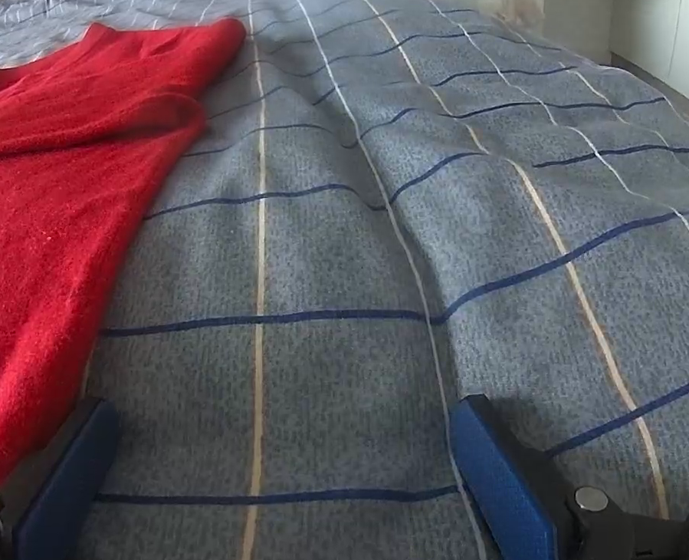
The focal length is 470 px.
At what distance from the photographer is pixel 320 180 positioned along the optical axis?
0.168m

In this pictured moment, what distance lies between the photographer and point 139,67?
0.277m

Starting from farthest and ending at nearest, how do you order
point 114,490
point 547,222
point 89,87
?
point 89,87, point 547,222, point 114,490

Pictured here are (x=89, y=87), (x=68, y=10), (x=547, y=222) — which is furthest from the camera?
(x=68, y=10)

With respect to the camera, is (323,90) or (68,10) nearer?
(323,90)

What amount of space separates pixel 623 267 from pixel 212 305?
4.67 inches

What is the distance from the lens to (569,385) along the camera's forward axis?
103mm

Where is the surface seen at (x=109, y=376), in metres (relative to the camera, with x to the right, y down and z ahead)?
(-0.060, 0.025, 0.110)

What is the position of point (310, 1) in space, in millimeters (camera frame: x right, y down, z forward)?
(-23, -250, 373)

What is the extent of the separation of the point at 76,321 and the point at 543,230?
5.43 inches

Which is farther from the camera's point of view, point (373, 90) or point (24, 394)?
point (373, 90)

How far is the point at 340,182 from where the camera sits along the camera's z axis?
16.8 cm

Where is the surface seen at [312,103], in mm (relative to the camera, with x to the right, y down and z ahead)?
(-15, -90, 230)

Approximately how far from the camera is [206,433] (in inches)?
3.93

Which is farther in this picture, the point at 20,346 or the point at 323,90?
the point at 323,90

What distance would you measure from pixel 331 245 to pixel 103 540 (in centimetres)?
10.2

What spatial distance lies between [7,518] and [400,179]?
0.516 ft

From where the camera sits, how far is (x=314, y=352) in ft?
0.383

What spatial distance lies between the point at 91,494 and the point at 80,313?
0.172ft

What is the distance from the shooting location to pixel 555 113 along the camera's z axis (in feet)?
0.657

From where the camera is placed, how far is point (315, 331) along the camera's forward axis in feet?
0.399

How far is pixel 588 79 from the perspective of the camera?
0.768 feet

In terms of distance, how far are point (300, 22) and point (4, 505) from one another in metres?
0.368
